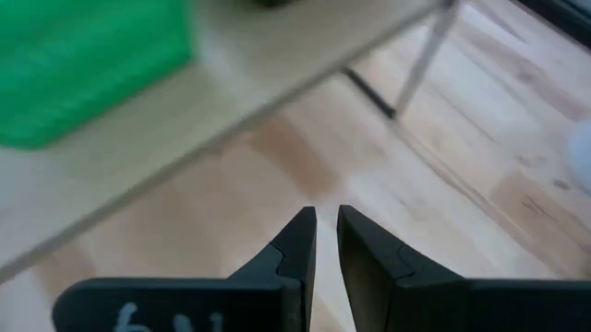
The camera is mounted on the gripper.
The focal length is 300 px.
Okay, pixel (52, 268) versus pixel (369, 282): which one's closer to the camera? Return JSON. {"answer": "pixel (369, 282)"}
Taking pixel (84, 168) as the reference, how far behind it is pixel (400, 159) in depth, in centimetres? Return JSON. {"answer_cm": 17.0}
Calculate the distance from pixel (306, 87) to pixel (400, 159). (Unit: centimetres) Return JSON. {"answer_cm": 18.4}
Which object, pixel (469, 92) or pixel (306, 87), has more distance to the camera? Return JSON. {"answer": "pixel (469, 92)"}
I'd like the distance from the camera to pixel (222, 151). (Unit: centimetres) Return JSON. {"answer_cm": 30.8}
